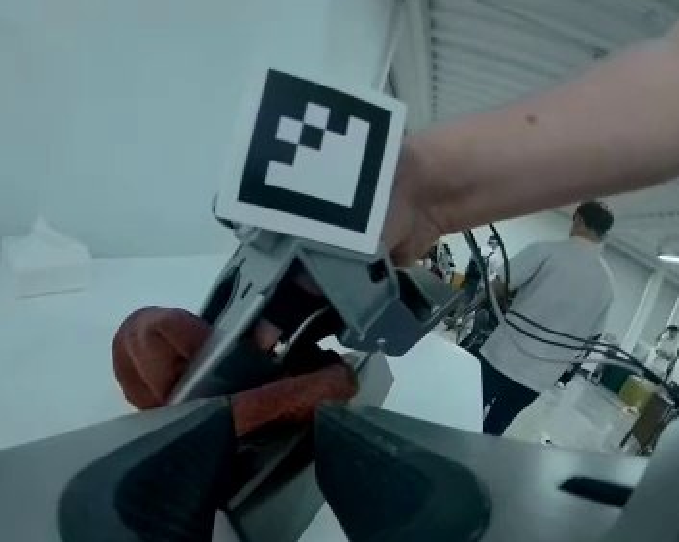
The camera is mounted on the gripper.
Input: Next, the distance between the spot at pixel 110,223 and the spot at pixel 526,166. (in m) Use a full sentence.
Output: The spot at pixel 110,223 and the spot at pixel 526,166 sit about 0.63 m from each other.
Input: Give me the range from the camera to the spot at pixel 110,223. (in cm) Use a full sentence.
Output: In this image, the depth of the spot at pixel 110,223 is roughly 46 cm.
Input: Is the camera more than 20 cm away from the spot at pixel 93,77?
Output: Yes
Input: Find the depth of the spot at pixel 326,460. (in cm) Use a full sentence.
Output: The depth of the spot at pixel 326,460 is 9 cm.
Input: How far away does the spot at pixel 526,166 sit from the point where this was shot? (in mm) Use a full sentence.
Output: Relative to the camera, the spot at pixel 526,166 sits at a depth of 149 mm.
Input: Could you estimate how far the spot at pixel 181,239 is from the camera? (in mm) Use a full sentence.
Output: The distance from the camera to the spot at pixel 181,239 is 680 mm.
